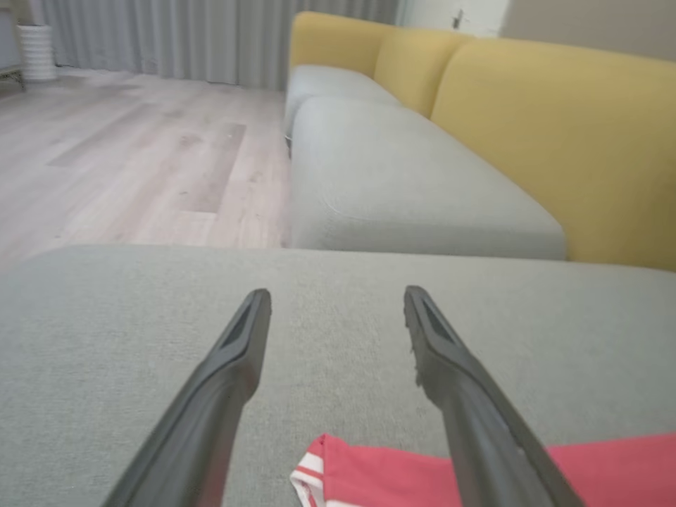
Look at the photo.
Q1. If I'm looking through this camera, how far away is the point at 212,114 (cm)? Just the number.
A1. 235.6

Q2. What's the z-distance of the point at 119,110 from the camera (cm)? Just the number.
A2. 213.9

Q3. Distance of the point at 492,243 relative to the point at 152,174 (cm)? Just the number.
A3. 135.3

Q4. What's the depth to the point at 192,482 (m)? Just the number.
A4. 0.052

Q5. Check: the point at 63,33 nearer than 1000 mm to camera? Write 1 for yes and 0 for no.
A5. 0

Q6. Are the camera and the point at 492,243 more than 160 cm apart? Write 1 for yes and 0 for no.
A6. 0

